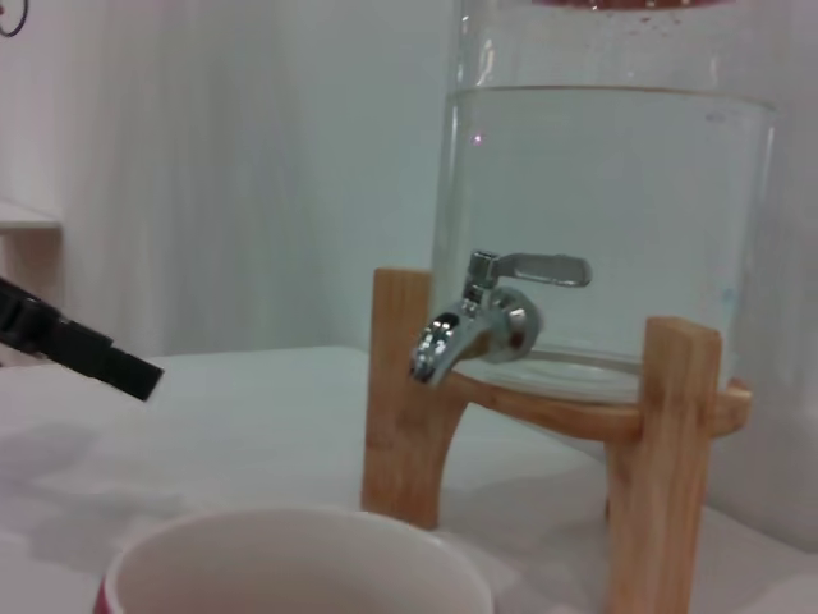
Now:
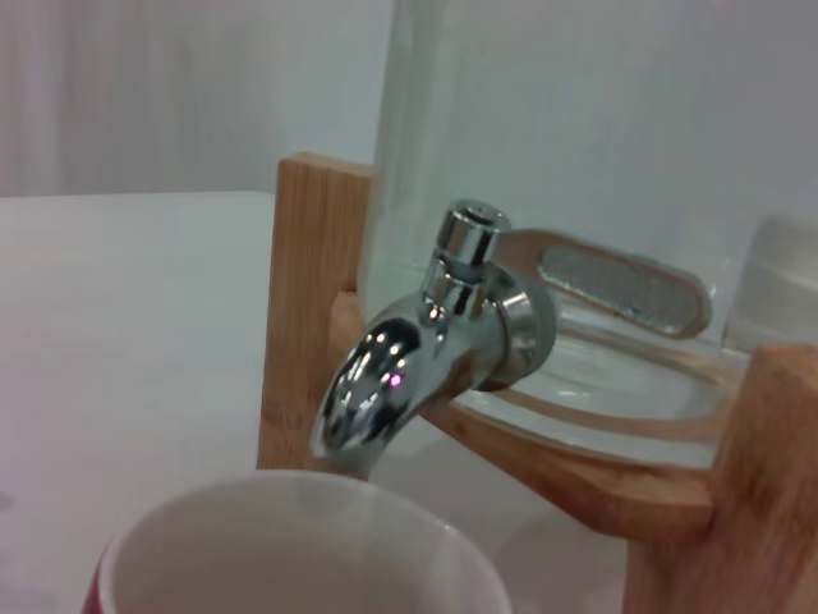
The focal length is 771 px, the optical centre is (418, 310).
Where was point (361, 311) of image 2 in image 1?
hidden
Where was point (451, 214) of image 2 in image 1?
[473, 254]
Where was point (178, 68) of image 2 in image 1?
[277, 264]
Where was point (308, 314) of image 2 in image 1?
[395, 365]
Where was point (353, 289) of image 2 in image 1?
hidden
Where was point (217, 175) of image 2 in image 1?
[308, 342]
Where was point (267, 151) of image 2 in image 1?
[349, 316]
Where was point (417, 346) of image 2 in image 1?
[458, 323]
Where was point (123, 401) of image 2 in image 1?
[262, 469]
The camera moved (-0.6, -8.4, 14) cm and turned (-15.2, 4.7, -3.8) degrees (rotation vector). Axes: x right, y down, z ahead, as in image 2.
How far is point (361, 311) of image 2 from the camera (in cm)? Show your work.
Same point in image 1: hidden, so can't triangulate
Estimated depth ≈ 24.5 cm
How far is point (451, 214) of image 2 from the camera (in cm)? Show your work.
Same point in image 1: (473, 254)
Lens distortion: small
Without the rotation = (473, 254) rotated by (15.2, -4.7, 3.8) degrees = (421, 42)
Parallax in y = 42 - 214 = -172 px
Pixels from centre = 42 - 310 = -268 px
Depth = (focal length × move down - pixels from centre × move ahead) / parallax = (771 × (-8.4) - (-268) × 14) / (-172) = (-6476.4 - (-3752)) / (-172) = -2724.4 / (-172) = 15.8 cm
